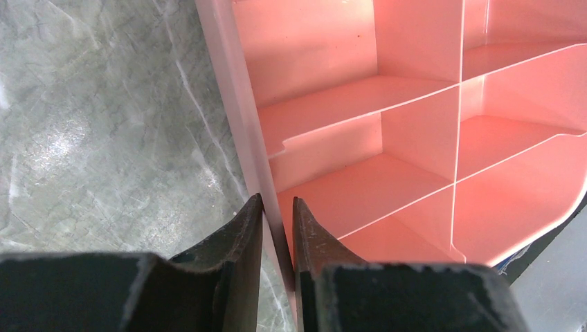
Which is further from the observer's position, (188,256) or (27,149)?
(27,149)

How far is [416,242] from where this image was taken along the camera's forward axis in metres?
0.209

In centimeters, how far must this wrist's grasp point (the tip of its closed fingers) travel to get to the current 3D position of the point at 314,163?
6.5

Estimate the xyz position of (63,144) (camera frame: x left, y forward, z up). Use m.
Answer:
(0.114, 0.147, 0.012)

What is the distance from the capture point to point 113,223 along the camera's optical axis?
17.0cm

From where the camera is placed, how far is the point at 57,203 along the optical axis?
15.4cm

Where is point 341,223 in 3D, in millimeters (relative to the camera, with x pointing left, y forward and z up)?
(-27, 164, -30)

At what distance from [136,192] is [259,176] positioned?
0.100 meters

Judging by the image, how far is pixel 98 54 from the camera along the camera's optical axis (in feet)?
0.464

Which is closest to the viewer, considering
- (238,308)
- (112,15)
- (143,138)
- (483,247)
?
(238,308)

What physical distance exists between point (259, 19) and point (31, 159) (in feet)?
0.443

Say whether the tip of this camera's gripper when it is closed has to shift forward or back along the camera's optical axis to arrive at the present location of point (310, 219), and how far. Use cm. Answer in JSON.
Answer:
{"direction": "back", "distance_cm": 4.1}

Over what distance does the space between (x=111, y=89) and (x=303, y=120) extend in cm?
9.7

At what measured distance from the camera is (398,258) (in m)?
0.199

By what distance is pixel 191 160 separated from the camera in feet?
0.578

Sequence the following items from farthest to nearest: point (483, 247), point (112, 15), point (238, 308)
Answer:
1. point (483, 247)
2. point (112, 15)
3. point (238, 308)

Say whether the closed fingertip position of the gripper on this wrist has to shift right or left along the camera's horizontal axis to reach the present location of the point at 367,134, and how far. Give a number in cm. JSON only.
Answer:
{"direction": "right", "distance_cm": 6.1}

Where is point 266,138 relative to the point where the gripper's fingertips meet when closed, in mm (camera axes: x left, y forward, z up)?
(5, -16, 30)

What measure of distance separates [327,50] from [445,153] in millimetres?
95

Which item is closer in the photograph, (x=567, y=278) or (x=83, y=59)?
(x=83, y=59)

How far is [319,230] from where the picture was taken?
3.81 inches

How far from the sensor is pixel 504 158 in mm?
188

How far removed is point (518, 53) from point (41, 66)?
10.41 inches

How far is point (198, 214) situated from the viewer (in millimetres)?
189

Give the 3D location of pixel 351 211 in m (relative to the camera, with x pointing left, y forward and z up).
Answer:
(-0.034, 0.171, -0.025)

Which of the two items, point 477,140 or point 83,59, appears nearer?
point 83,59

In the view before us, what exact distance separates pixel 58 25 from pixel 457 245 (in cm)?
25.3
